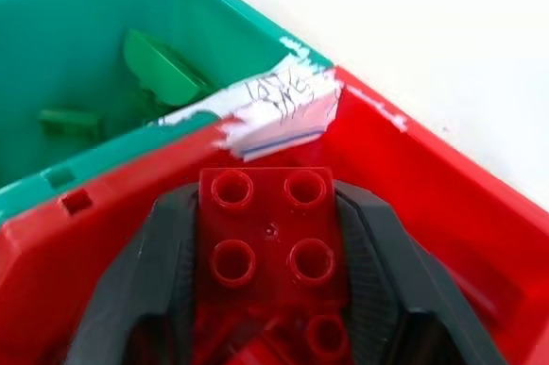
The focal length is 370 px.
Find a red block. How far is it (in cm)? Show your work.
Position in the image: (270, 243)
Edge pixels: (271, 168), (271, 303)
Size in pixels = 303 - 168 = 135 px
True size: about 2.9 cm
Depth = focal length * true size / size in pixels = 370 * 2.9 / 135 = 7.9 cm
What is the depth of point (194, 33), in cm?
21.6
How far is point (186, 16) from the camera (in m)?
0.214
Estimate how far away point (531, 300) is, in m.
0.124
